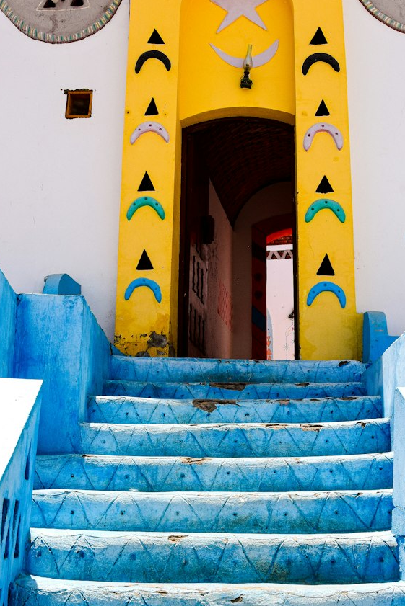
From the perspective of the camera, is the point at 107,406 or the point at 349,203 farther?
the point at 349,203

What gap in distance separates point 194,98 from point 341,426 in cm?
466

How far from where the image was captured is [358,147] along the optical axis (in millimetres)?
7695

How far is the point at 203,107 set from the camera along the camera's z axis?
7960 millimetres

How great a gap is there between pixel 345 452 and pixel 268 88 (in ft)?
15.4

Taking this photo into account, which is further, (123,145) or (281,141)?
(281,141)

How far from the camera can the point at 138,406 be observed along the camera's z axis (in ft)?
15.6

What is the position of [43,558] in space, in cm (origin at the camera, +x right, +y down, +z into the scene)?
(-67, 108, 336)

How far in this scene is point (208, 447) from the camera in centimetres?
434

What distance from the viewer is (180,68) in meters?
8.13

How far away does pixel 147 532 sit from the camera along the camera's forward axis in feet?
11.7

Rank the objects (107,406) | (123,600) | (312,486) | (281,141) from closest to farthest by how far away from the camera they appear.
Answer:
1. (123,600)
2. (312,486)
3. (107,406)
4. (281,141)

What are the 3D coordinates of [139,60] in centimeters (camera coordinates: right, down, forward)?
(-63, -242, 794)

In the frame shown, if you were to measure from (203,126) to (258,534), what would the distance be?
5.55 metres

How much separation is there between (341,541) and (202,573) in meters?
0.63

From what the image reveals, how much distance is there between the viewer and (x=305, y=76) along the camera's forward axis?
7784 mm

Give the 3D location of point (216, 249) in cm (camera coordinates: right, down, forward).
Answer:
(21, -78, 1160)

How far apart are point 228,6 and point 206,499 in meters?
6.08

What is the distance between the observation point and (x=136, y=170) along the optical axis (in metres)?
7.68

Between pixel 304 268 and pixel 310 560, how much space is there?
13.9ft

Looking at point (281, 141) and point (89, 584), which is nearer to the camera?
point (89, 584)

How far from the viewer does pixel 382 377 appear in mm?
4905

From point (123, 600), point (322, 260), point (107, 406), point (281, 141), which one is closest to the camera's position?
point (123, 600)
